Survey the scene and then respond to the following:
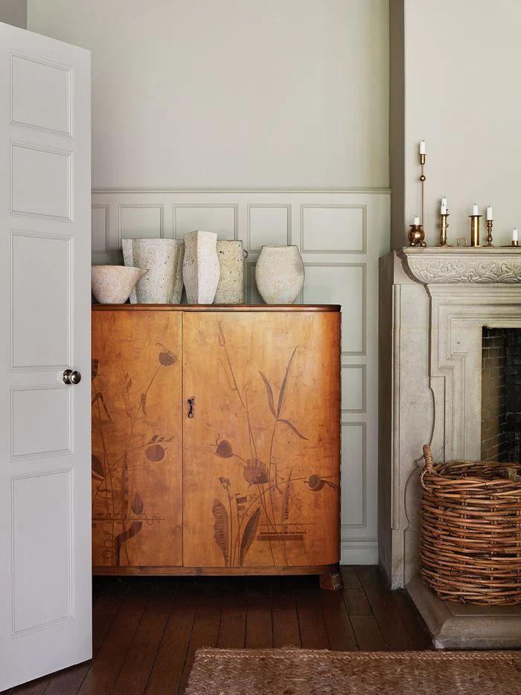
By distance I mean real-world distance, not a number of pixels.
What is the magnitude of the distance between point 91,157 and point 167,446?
1.68 meters

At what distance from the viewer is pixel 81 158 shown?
254 centimetres

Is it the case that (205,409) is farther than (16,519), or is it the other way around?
(205,409)

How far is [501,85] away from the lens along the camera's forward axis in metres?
3.21

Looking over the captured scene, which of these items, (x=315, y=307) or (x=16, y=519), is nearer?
(x=16, y=519)

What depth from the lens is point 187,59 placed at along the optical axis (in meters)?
3.62

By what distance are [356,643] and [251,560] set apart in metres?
0.68

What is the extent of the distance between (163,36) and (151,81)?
248 mm

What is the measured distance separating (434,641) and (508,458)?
1339 millimetres

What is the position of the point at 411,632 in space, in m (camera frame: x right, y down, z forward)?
(0.62, 1.17, 2.75)

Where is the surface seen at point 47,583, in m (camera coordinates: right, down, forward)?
(-0.78, 0.86, 2.43)

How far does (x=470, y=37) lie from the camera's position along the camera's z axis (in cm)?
320

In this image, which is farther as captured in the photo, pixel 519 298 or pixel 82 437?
pixel 519 298

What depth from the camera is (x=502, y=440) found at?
3.65m

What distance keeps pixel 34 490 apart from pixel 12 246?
878mm

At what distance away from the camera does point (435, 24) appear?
3.21 meters

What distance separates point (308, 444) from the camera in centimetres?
317

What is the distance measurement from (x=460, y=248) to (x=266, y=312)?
94 centimetres

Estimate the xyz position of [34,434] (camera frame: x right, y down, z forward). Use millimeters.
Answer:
(-818, 314, 2416)

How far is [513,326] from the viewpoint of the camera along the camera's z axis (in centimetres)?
317

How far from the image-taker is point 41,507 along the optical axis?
7.95ft
